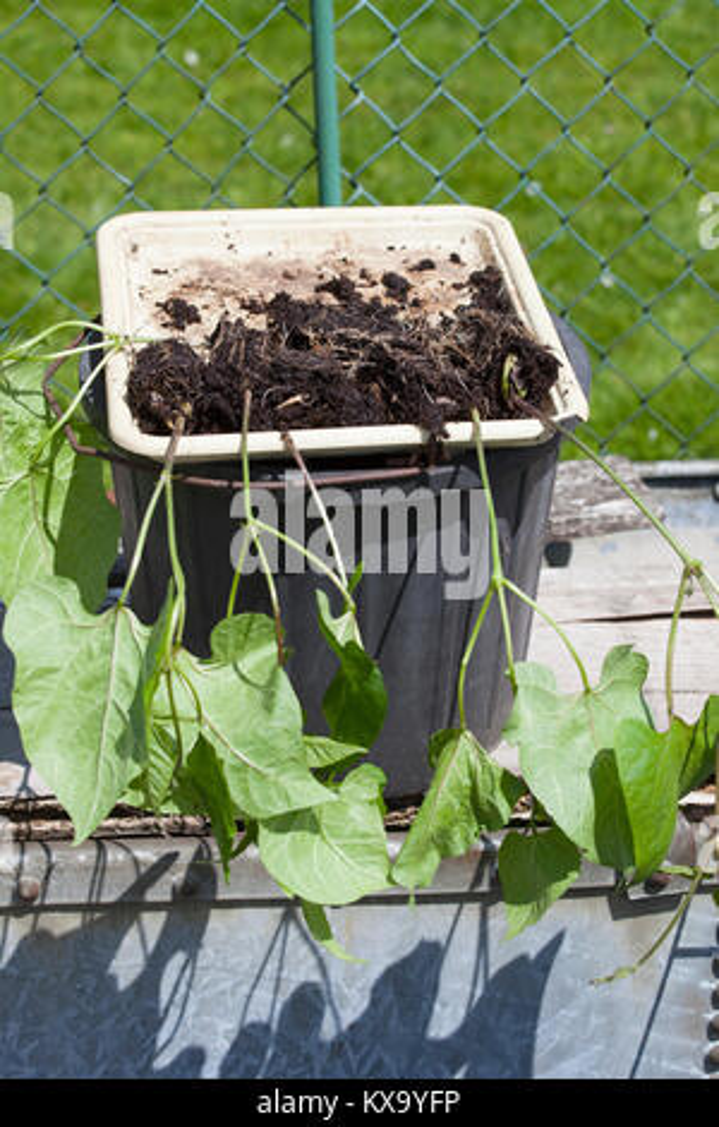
spatial distance the white plastic tray at x=295, y=269 to the green leaf at x=574, y=739 (metres): 0.40
the plant stem at x=494, y=552 distance from the black plastic pot at x=384, y=598 (metres): 0.13
the black plastic pot camera depth (metres): 1.29
how much farther the white plastic tray at x=295, y=269 is than the green leaf at x=574, y=739 (metres): 0.25
the plant stem at x=494, y=552 depth value (metres): 1.18
